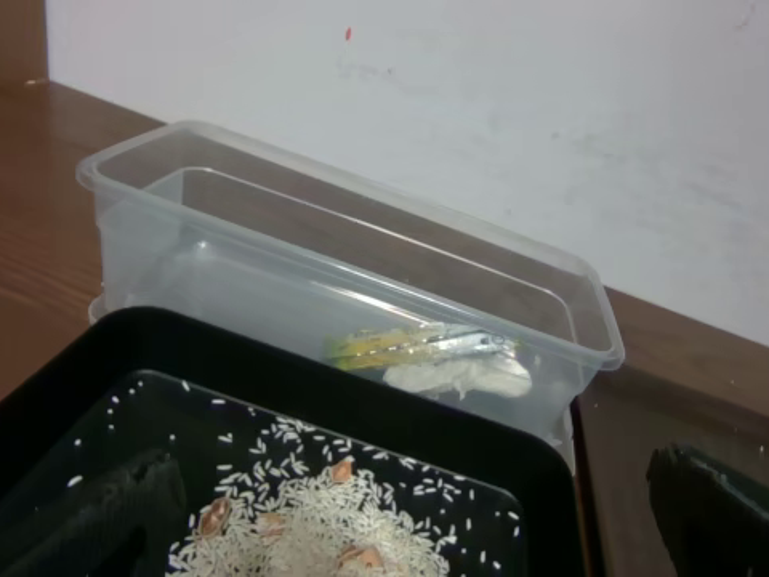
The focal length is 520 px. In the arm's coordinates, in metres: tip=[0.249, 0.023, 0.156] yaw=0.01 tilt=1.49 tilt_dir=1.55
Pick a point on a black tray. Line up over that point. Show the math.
Black tray: pixel (0, 470)
Going straight down, the gripper lands: below the picture
Error right in the picture ≈ -0.130 m
Error up in the picture ≈ 0.080 m
Picture right, in the arm's axes = (cos(yaw), sin(yaw)) = (cos(0.01), sin(0.01)) = (1.000, 0.010)
Picture up, in the arm's axes = (-sin(yaw), cos(yaw)) = (-0.010, 1.000)
Move = error right × picture right + error up × picture up = -0.130 × (1.000, 0.010) + 0.080 × (-0.010, 1.000) = (-0.131, 0.079) m
Goal = tip + move = (0.249, 0.023) + (-0.131, 0.079) = (0.118, 0.102) m
Distance to move = √((-0.131)² + 0.079²) = 0.153 m
Already lined up (within 0.02 m)? 0.153 ≥ 0.02, so no
